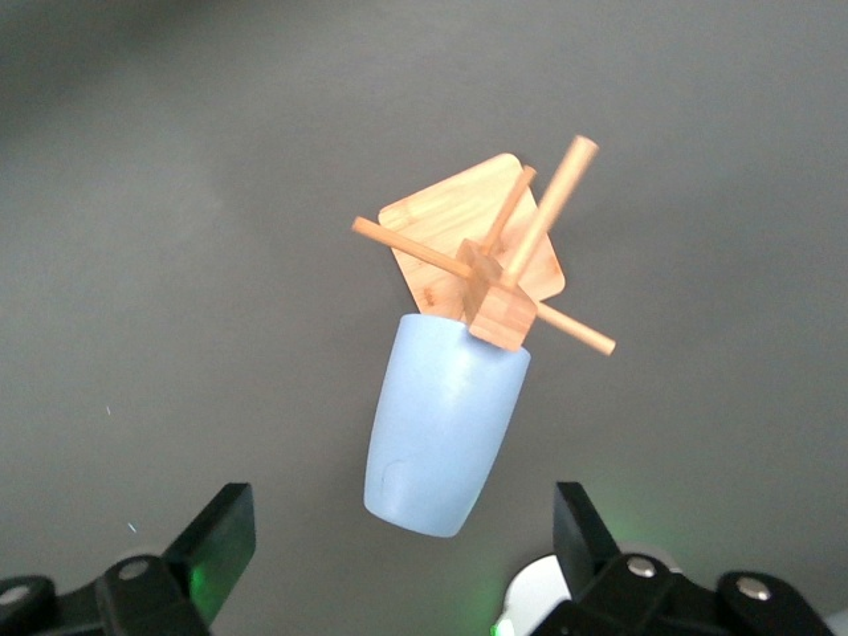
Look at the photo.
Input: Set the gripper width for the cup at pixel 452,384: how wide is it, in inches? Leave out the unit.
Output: 2.6
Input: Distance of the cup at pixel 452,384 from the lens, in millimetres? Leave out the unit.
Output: 242
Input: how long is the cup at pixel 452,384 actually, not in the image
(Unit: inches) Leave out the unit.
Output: 3.9
